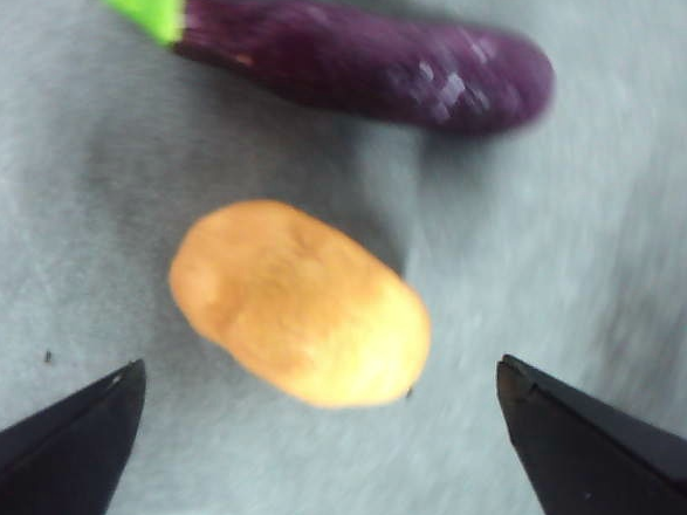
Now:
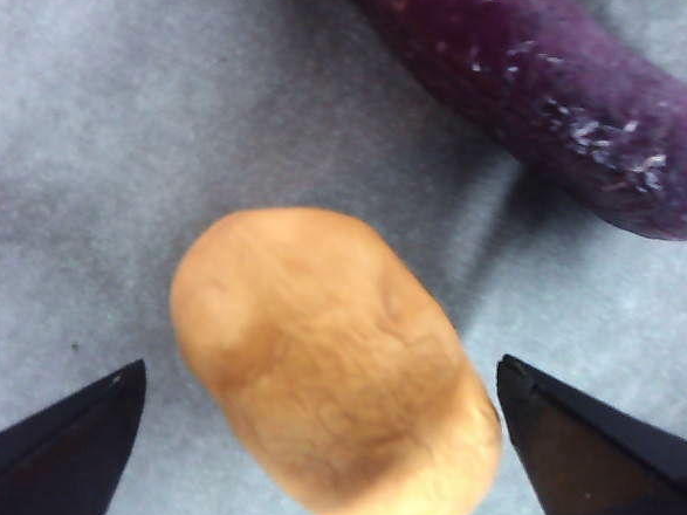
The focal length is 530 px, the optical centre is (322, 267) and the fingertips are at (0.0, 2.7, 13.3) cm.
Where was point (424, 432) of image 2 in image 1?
[356, 313]
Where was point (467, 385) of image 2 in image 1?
[378, 275]
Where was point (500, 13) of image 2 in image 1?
[304, 38]
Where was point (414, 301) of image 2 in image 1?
[319, 234]
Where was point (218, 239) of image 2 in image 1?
[185, 243]
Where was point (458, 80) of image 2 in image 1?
[303, 87]
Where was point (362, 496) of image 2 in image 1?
[334, 369]
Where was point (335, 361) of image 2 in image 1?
[278, 287]
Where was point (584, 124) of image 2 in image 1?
[394, 77]
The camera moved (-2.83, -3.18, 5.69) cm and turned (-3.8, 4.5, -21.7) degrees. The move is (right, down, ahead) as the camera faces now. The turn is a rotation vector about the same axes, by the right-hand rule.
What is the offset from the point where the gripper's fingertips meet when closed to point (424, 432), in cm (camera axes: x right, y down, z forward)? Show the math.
Same point in image 1: (356, 313)
Lens distortion: small
Corrected for the turn = (356, 313) rotated by (3.8, -4.5, 21.7) degrees = (302, 280)
Parallax in y = 280 - 432 = -152 px
Pixels from centre = 280 - 267 = 13 px
Depth = (focal length * move down - pixels from centre * move ahead) / parallax = (530 * (-3.18) - 13 * 5.69) / (-152) = (-1685.4 - 73.97) / (-152) = -1759.37 / (-152) = 11.6 cm
Right of the camera = (x - centre x) * depth / focal length = (424 - 322) * 11.6 / 530 = 2.2 cm
Down from the camera = (y - centre y) * depth / focal length = (432 - 267) * 11.6 / 530 = 3.6 cm
Offset = (right, down, depth) - fingertips = (2.2, 3.6, 11.6) - (0.0, 2.7, 13.3) = (2.2, 0.9, -1.7) cm
Between the fingers? maybe
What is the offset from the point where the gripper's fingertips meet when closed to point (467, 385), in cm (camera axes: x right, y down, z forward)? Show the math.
Same point in image 1: (378, 275)
Lens distortion: small
Corrected for the turn = (378, 275) rotated by (3.8, -4.5, 21.7) degrees = (337, 253)
Parallax in y = 253 - 385 = -132 px
Pixels from centre = 253 - 267 = -14 px
Depth = (focal length * move down - pixels from centre * move ahead) / parallax = (530 * (-3.18) - (-14) * 5.69) / (-132) = (-1685.4 - (-79.66)) / (-132) = -1605.74 / (-132) = 12.2 cm
Right of the camera = (x - centre x) * depth / focal length = (467 - 322) * 12.2 / 530 = 3.3 cm
Down from the camera = (y - centre y) * depth / focal length = (385 - 267) * 12.2 / 530 = 2.7 cm
Offset = (right, down, depth) - fingertips = (3.3, 2.7, 12.2) - (0.0, 2.7, 13.3) = (3.3, 0.0, -1.1) cm
Between the fingers? maybe
